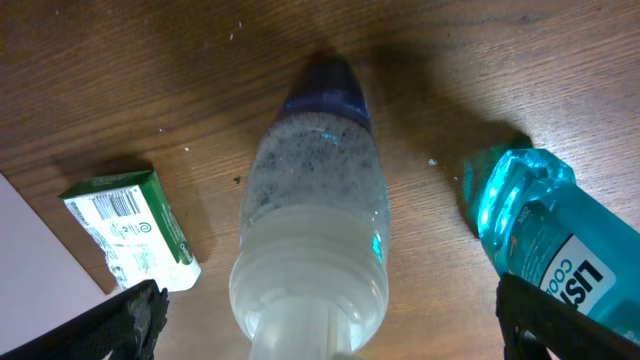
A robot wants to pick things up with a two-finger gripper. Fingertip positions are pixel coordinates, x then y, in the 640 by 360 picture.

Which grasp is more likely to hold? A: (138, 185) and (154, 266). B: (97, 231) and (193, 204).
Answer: B

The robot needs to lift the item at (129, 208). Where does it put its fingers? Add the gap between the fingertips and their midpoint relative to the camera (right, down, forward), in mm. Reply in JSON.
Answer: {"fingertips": [[59, 186], [177, 167]], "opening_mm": 86, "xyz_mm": [-128, -1, 206]}

